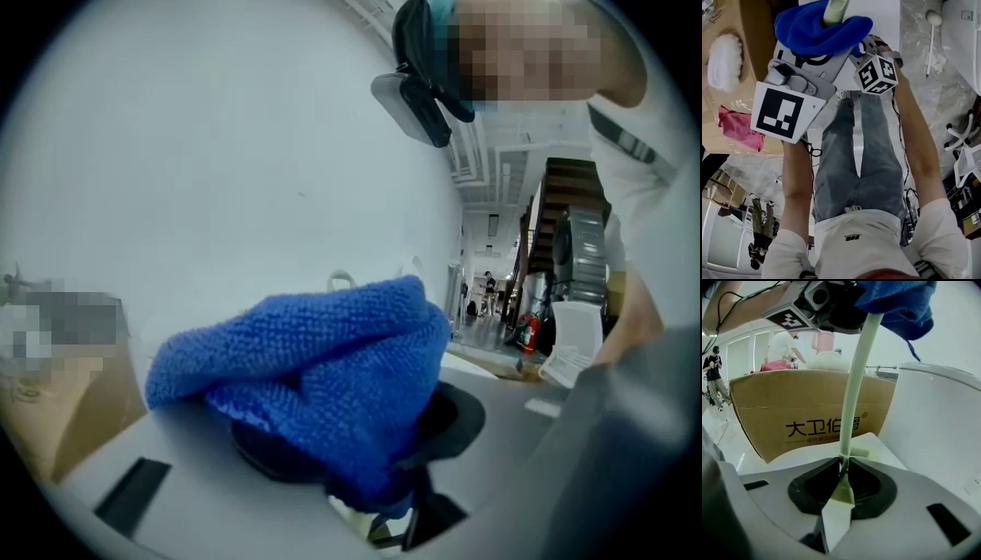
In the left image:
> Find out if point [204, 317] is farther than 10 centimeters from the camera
yes
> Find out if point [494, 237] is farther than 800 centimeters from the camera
no
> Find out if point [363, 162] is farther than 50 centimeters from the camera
yes
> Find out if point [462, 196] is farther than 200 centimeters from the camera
yes
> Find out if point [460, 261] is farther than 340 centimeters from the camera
no
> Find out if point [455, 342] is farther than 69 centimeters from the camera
yes
